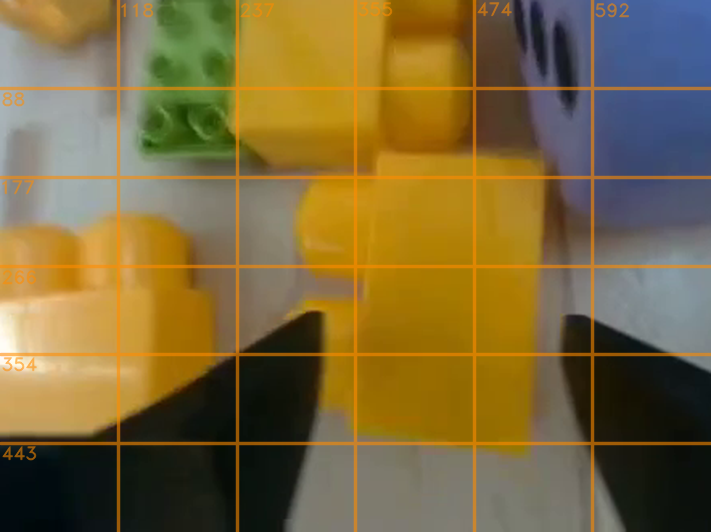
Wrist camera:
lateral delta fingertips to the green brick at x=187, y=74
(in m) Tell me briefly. Should be 0.069 meters left.
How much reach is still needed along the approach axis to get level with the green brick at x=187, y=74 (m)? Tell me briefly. Something like 0.057 meters.
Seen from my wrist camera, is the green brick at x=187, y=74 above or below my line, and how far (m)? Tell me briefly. 0.049 meters up relative to the gripper axis.
